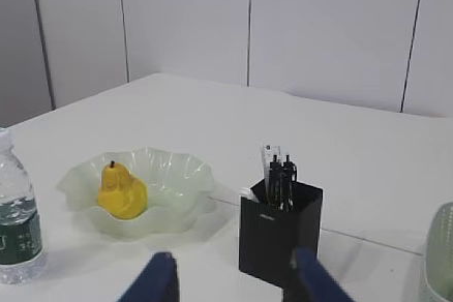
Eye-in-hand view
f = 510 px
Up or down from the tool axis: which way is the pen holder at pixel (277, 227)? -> To aim directly at the pen holder at pixel (277, 227), the end effector must shift, in its own frame, down.
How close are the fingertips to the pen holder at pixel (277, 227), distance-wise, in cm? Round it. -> Measured at the fingertips, my distance to the pen holder at pixel (277, 227) is 44 centimeters.
